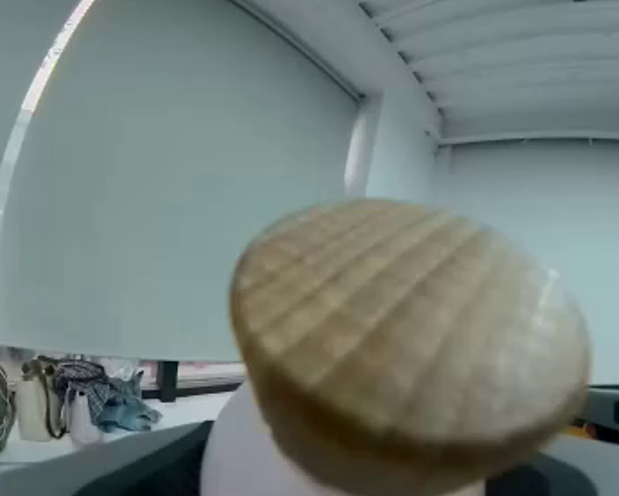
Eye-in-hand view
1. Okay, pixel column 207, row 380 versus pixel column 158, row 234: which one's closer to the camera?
pixel column 158, row 234
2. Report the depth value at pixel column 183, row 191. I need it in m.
1.22
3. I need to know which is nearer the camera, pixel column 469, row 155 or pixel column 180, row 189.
pixel column 180, row 189
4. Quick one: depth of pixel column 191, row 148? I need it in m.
1.22
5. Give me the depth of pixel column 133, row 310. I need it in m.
1.09
